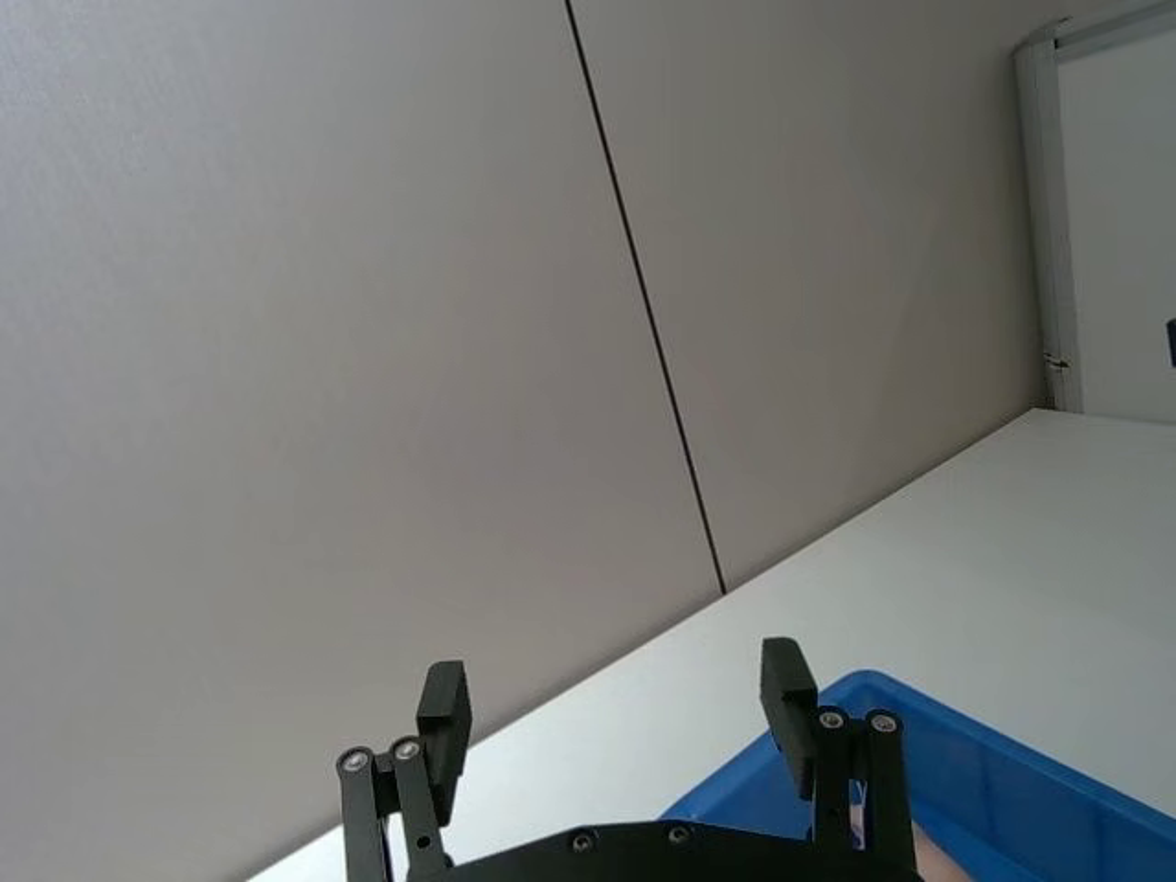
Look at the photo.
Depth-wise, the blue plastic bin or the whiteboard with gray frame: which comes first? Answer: The blue plastic bin.
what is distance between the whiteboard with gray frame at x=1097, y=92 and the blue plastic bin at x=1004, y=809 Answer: 59.1 centimeters.
